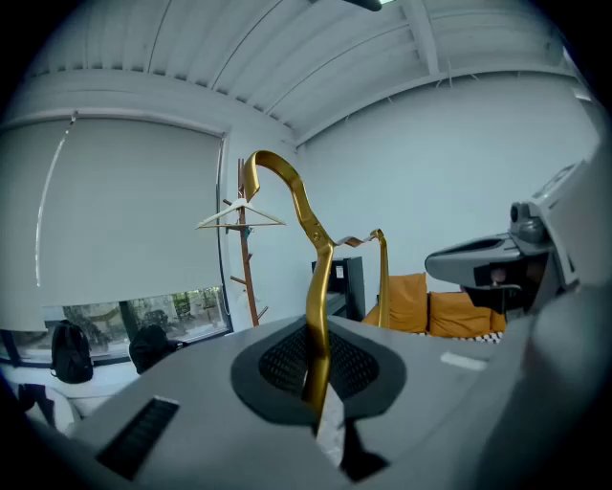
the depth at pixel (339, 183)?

1.65 metres

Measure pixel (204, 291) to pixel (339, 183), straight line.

1.90 metres

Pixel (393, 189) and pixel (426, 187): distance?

0.33 metres

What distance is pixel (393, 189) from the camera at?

1.29 metres

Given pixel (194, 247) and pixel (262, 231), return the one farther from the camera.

Pixel (262, 231)

